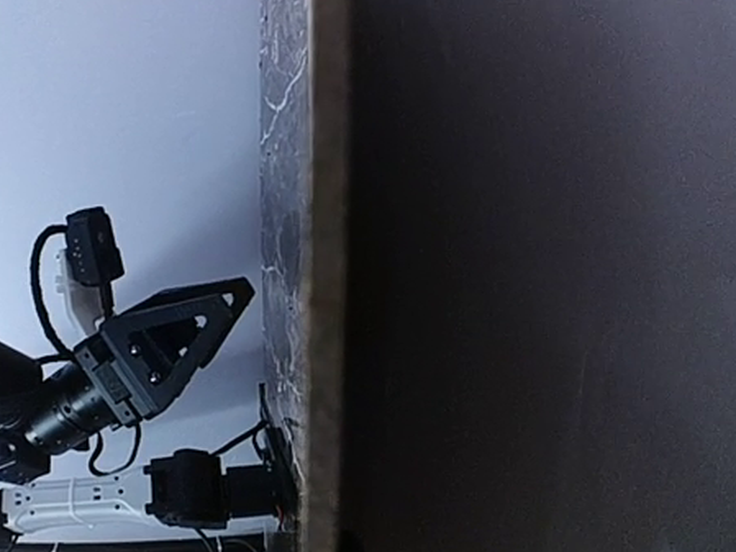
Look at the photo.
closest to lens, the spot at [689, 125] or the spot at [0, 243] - The spot at [689, 125].
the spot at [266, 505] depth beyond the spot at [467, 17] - 42 cm.
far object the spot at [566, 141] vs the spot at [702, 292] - The spot at [566, 141].
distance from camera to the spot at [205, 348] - 34 cm.
